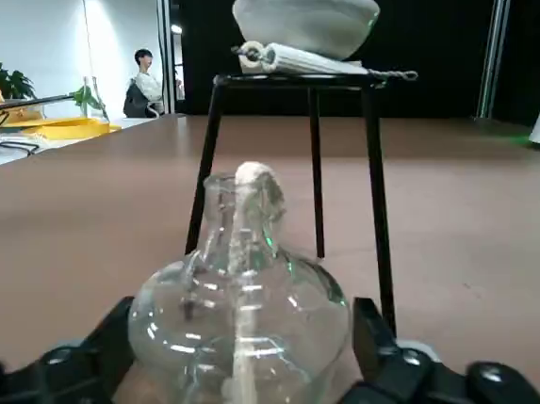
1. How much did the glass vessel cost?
Can't tell from the photo.
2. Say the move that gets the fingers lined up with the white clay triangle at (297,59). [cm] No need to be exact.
2 centimeters to the right, then 10 centimeters up
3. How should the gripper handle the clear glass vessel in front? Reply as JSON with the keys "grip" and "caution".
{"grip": "hold it gently and evenly from both sides", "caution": "glass can crack or slip, so avoid squeezing hard and keep it upright"}
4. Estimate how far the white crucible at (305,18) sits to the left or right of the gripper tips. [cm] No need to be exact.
2 centimeters to the right
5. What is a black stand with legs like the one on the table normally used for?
It is normally used to hold a container up above the surface, often so that a burner can heat it from below.
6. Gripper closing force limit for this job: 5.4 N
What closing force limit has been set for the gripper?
The gripper's closing force limit is set to 5.4 N.
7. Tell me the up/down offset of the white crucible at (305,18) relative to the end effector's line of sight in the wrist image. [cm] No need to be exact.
12 centimeters up
